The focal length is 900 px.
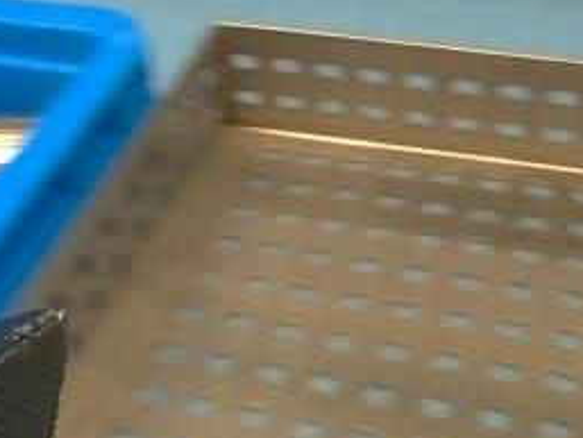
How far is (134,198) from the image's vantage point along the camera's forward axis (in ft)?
0.961

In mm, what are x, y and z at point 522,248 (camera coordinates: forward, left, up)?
(290, -74, -10)

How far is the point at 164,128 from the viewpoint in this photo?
0.307 metres

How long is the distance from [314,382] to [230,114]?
123 millimetres

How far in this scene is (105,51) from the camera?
29.5 cm

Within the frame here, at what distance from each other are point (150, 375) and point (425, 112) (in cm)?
13.4

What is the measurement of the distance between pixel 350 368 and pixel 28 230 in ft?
0.328

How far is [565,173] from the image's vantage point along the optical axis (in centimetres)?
31.1

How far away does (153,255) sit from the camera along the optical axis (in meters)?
0.296

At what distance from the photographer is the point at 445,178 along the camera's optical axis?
12.36 inches

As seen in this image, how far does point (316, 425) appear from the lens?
246 millimetres

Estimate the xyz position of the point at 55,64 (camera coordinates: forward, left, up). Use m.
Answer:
(0.303, 0.080, 0.052)

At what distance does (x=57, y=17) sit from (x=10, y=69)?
2.4cm

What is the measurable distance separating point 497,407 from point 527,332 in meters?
0.029

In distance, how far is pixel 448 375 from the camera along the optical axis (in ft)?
0.841

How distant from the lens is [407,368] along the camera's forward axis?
10.21 inches

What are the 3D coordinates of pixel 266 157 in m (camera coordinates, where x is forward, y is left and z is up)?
(0.329, 0.009, 0.022)

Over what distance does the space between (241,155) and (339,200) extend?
0.142 ft
